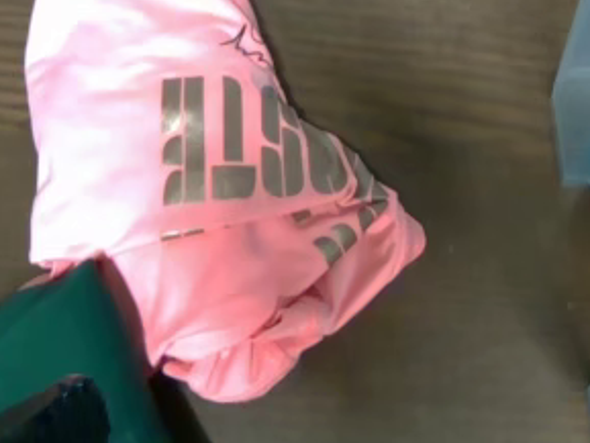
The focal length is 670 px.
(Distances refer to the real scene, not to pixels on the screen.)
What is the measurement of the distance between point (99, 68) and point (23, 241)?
9.4cm

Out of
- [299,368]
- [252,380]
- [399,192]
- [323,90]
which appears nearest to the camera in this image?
[252,380]

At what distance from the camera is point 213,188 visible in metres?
0.302

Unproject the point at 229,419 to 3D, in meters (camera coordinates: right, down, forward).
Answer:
(-0.027, 0.088, 0.313)

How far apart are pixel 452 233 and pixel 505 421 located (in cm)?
9.3

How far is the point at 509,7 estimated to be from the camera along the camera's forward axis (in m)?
0.377

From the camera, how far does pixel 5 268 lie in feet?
1.140

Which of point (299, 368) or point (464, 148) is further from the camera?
point (464, 148)

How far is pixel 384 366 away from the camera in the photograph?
0.314 meters

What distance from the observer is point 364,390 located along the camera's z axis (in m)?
0.311

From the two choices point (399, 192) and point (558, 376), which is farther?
point (399, 192)

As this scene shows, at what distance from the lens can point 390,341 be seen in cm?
31.8

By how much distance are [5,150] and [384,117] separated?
0.198m

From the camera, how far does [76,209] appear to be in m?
0.312

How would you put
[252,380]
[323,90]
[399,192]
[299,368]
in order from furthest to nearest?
1. [323,90]
2. [399,192]
3. [299,368]
4. [252,380]

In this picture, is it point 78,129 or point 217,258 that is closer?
point 217,258

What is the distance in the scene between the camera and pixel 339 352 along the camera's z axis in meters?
0.318

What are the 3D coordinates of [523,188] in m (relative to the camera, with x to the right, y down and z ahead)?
(0.121, -0.017, 0.337)

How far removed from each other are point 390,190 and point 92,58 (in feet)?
0.508

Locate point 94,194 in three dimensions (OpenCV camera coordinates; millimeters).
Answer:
(-86, -12, 311)

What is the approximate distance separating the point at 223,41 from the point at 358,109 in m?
0.080

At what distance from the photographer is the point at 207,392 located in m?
0.302

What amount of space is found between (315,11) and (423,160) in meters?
0.114
